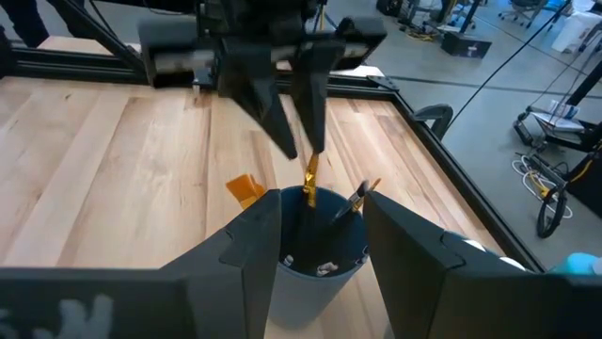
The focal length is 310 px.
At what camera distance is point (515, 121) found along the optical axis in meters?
2.560

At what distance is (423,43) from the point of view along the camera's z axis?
3.856 metres

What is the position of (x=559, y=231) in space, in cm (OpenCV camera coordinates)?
(145.3, 33.5, 167.7)

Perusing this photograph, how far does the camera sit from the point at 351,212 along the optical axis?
0.798 ft

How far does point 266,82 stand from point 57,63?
533mm

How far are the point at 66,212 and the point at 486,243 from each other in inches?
20.59

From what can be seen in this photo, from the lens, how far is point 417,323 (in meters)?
0.070

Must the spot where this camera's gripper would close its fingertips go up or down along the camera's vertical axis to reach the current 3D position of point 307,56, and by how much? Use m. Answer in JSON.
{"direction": "up", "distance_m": 0.101}

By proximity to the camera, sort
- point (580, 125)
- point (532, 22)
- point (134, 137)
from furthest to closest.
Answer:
point (532, 22) → point (580, 125) → point (134, 137)

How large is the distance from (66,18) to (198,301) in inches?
23.84

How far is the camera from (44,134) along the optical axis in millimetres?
417

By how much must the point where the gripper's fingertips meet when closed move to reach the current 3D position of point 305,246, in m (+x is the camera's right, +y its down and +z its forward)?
(-0.005, 0.042, 0.134)

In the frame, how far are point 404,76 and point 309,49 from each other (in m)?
3.036

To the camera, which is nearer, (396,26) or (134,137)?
(134,137)

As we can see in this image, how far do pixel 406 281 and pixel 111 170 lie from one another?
41.6 cm

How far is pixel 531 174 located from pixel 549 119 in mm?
735

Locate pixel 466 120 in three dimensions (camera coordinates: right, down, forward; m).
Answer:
(1.384, -0.421, 2.500)

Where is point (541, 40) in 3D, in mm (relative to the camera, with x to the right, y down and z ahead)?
(3730, -1997, 4625)

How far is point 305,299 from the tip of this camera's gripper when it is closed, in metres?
0.135

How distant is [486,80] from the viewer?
126.00 inches

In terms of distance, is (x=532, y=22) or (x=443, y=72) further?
(x=532, y=22)

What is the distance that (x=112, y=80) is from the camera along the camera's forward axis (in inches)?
21.09

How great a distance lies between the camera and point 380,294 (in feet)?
1.077

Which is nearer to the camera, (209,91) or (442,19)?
(209,91)

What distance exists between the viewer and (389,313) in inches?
3.35

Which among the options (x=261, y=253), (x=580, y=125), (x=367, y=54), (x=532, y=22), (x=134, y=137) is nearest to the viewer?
(x=261, y=253)

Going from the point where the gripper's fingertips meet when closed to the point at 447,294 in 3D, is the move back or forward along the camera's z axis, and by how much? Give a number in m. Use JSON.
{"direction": "back", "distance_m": 0.052}
